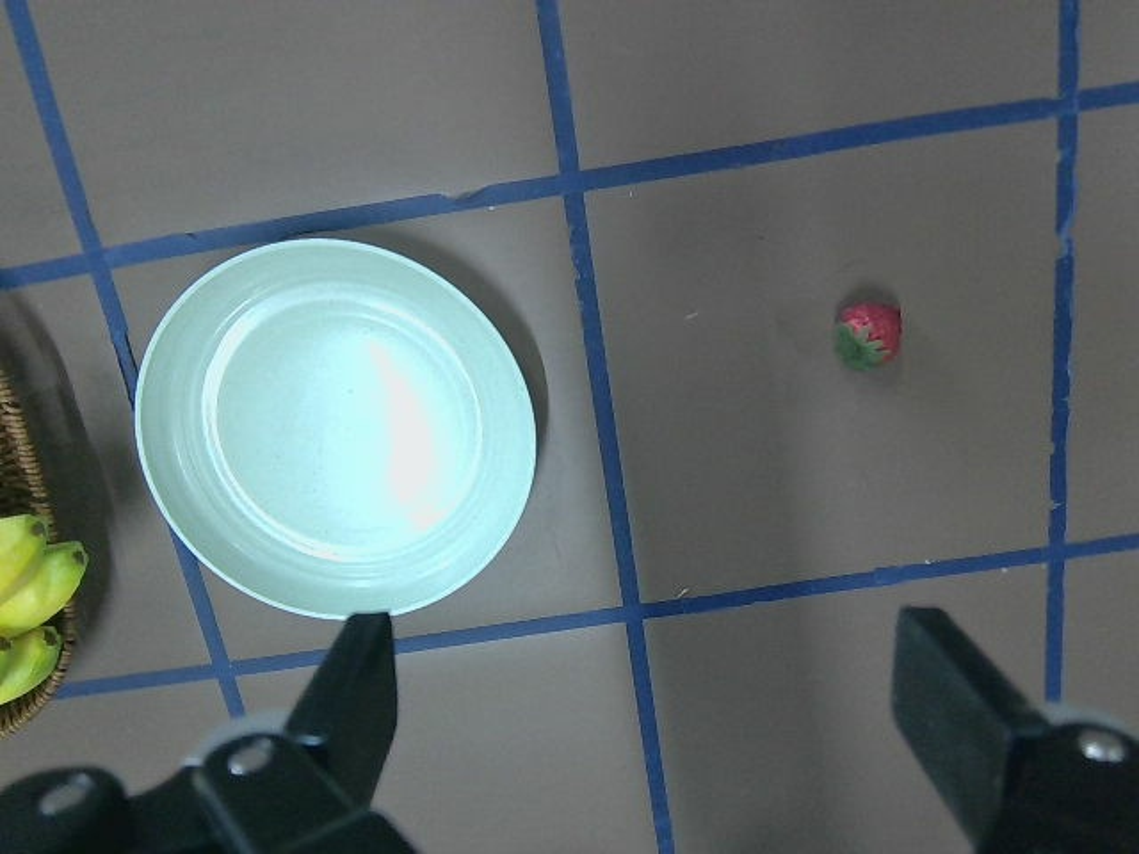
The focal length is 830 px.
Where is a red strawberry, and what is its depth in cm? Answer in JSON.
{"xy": [867, 330], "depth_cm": 39.8}
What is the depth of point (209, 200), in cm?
40.4
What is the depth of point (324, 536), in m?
0.448
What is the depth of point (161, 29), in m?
0.382
